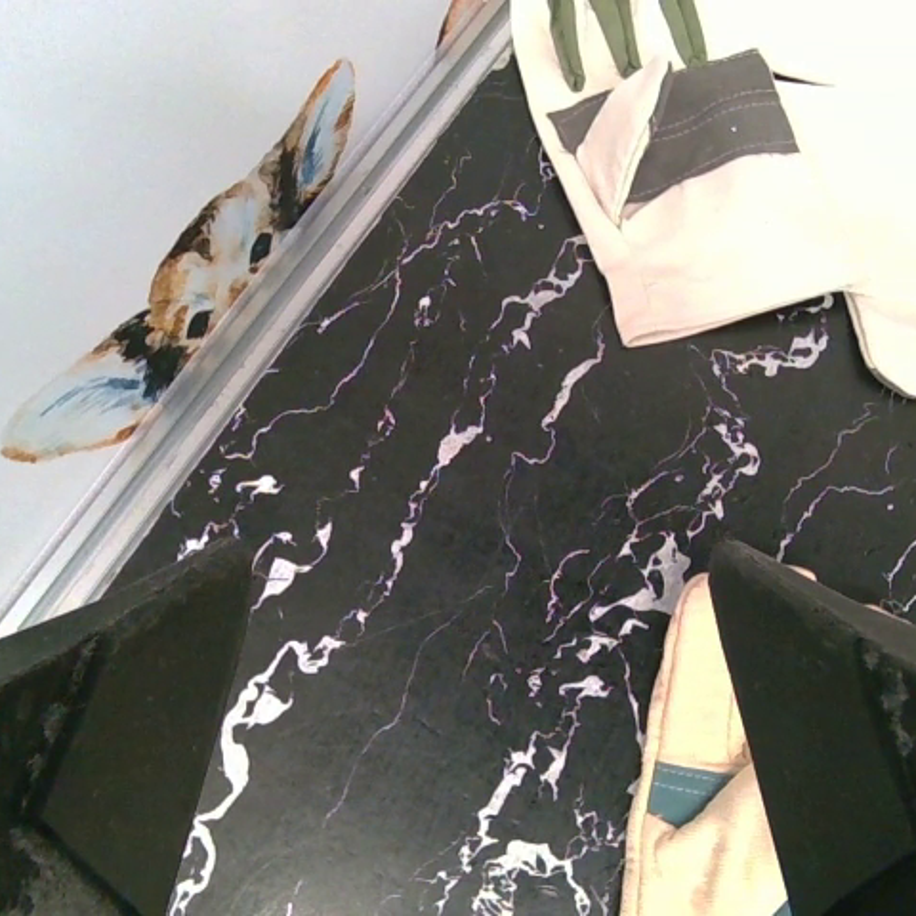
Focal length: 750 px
To push the glove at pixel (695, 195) off the nearer of the photo's left and right edges, which side of it do I poke, right or left?
left
If only the right half of the picture were blacked out, would the glove be mostly blacked out too?
yes
